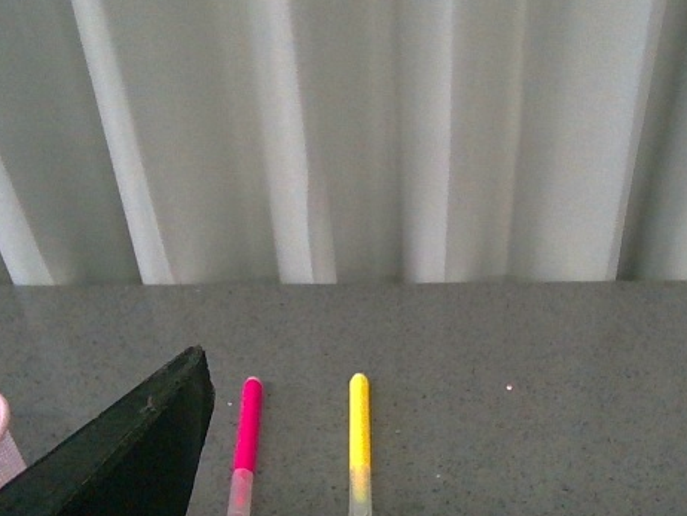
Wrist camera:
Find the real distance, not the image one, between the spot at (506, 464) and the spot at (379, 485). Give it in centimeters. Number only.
9.4
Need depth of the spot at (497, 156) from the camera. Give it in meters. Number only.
0.603
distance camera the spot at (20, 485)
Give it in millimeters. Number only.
72
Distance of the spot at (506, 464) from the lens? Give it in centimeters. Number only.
43.1
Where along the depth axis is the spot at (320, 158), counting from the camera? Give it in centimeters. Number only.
58.2
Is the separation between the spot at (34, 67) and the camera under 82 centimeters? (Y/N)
Y
